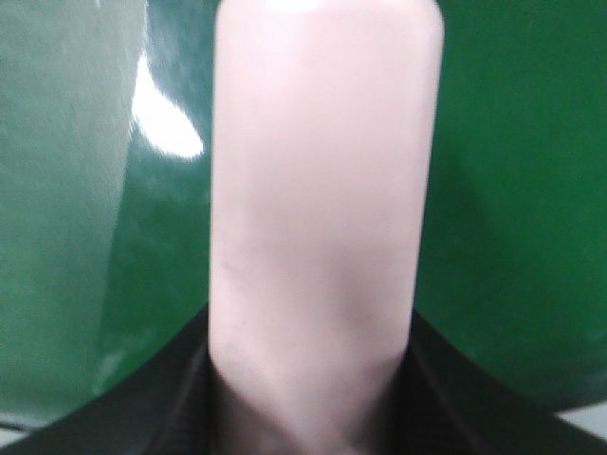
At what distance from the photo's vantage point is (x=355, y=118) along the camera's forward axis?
78 mm

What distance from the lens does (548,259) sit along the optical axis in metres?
0.26

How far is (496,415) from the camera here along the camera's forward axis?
0.229 ft

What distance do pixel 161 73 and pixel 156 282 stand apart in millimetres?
111

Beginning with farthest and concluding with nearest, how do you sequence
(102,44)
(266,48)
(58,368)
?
1. (58,368)
2. (102,44)
3. (266,48)

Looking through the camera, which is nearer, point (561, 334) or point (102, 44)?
point (102, 44)

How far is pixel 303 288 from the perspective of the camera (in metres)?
0.09

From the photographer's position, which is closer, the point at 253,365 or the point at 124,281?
the point at 253,365

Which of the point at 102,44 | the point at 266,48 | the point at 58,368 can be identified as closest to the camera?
the point at 266,48

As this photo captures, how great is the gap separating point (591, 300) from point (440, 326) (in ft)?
0.28

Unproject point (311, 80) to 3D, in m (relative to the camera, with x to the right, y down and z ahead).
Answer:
(0.001, -0.021, 0.076)

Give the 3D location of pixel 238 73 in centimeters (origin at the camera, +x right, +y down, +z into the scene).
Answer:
(-1.1, -2.3, 7.9)

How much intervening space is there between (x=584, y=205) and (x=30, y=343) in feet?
1.02

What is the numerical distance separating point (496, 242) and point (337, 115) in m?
0.21

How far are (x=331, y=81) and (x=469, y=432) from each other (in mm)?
56

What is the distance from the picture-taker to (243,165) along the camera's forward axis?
3.23 inches

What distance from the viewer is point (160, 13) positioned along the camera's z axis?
0.24 meters

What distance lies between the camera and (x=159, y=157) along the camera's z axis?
0.25 metres

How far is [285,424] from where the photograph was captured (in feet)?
0.30

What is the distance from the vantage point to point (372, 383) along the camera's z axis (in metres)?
0.09

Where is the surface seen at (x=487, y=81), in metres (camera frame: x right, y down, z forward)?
(0.096, -0.068, 0.245)

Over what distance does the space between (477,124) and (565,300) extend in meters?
0.11

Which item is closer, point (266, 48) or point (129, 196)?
point (266, 48)
